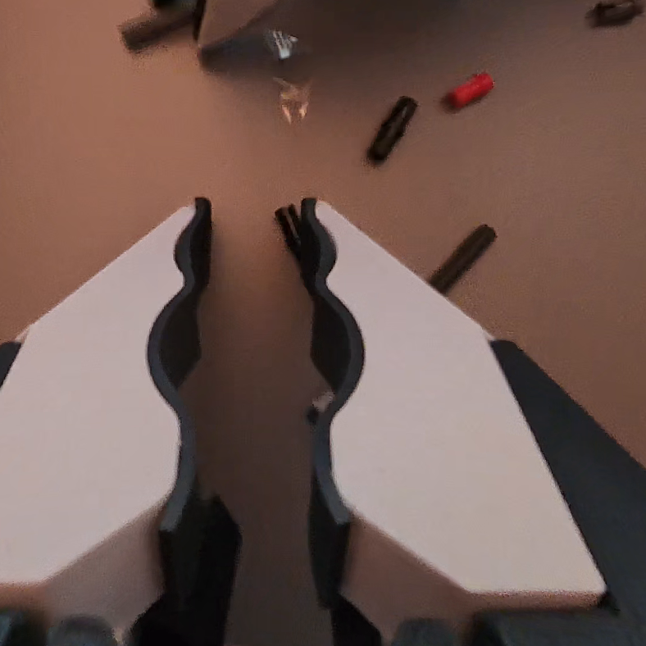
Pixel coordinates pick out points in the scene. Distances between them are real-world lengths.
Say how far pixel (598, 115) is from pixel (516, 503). It comes to 130 millimeters.
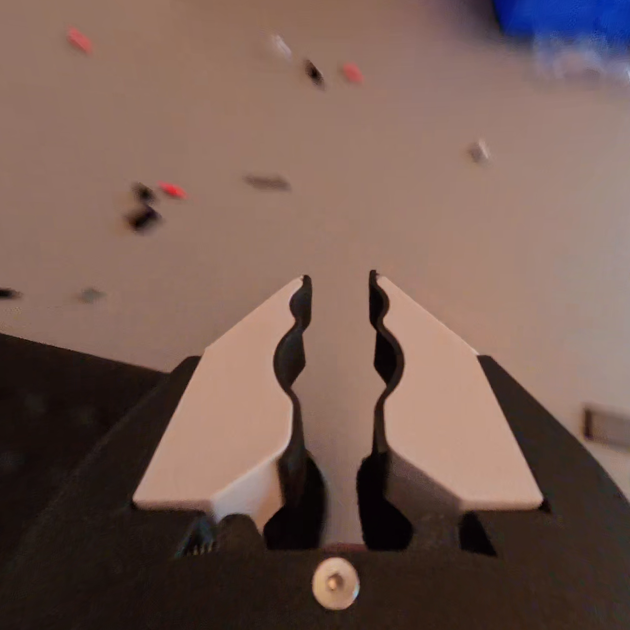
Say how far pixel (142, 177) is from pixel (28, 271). It comes to 79 millimeters.
